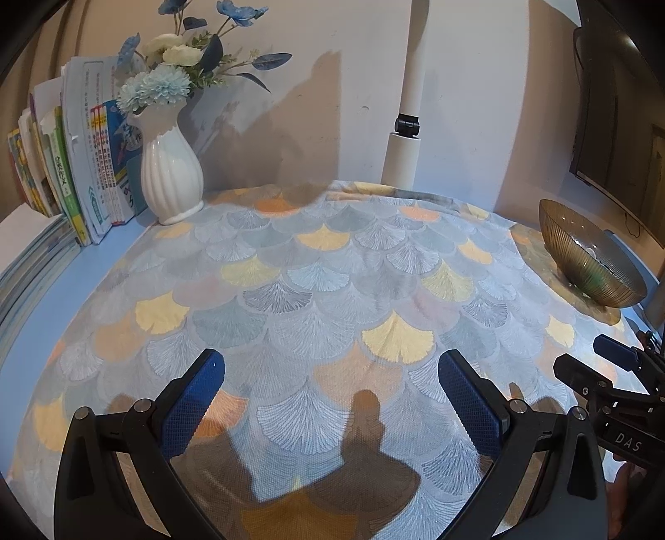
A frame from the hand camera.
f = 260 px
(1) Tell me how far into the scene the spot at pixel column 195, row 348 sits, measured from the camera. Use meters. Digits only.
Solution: 0.154
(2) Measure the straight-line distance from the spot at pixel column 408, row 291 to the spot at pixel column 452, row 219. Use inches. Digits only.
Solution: 6.8
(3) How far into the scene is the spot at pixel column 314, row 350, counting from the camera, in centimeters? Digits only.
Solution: 16.6
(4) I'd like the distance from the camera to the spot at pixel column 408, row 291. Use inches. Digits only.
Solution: 8.7
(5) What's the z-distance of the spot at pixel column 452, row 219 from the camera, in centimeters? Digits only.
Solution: 32.3
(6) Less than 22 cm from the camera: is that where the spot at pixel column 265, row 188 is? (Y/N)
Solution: N
